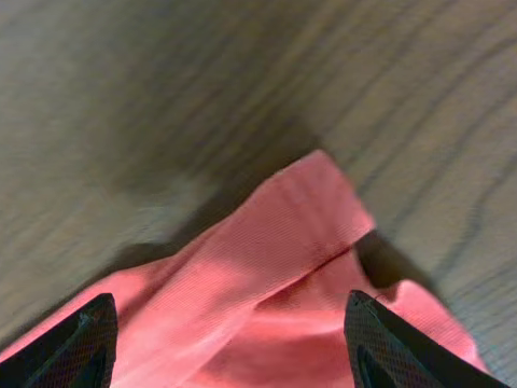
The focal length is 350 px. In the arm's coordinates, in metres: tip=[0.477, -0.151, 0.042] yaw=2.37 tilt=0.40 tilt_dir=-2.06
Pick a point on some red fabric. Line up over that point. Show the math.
Red fabric: at (266, 343)
Spot straight below the gripper: (239, 284)
Error right in the picture ≈ 0.010 m
Error up in the picture ≈ -0.026 m
Picture right, in the arm's axes = (cos(yaw), sin(yaw)) = (cos(2.37), sin(2.37)) = (-0.717, 0.697)
Picture up, in the arm's axes = (-sin(yaw), cos(yaw)) = (-0.697, -0.717)
Move = error right * picture right + error up * picture up = 0.010 * (-0.717, 0.697) + (-0.026) * (-0.697, -0.717) = (0.011, 0.026) m
New position = tip + move = (0.477, -0.151) + (0.011, 0.026) = (0.488, -0.125) m
Length of the move = sqrt(0.011^2 + 0.026^2) = 0.028 m
Lined up already (within 0.02 m)? 0.028 >= 0.02, so no
